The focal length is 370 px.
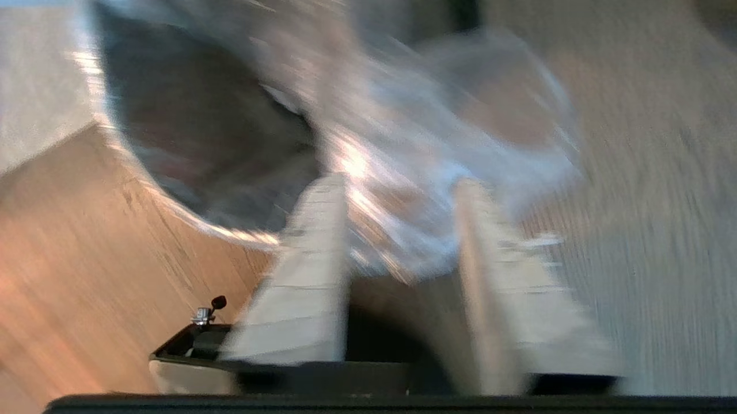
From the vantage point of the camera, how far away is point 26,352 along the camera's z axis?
1498 mm

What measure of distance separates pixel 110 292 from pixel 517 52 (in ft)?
3.983

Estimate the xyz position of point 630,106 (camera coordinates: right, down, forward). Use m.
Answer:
(0.286, -0.114, 0.404)

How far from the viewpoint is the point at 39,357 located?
151.5cm

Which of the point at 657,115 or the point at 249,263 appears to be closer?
the point at 657,115

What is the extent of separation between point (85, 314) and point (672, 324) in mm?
1541

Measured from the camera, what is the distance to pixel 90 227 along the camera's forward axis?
96.4 centimetres

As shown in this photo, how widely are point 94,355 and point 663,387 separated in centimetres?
165.8

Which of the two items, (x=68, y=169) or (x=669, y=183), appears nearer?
(x=669, y=183)

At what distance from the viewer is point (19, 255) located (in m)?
1.224

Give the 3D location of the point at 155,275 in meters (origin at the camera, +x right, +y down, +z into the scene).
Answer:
(-0.544, 0.166, 0.942)

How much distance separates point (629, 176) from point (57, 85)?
1031mm

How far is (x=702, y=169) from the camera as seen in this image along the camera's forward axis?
40.5 cm

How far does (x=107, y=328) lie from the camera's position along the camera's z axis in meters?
1.205

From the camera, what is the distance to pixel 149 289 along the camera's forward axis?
98.5 centimetres

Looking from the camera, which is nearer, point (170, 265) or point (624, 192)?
point (624, 192)

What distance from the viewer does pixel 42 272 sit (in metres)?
1.208

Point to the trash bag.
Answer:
(437, 150)
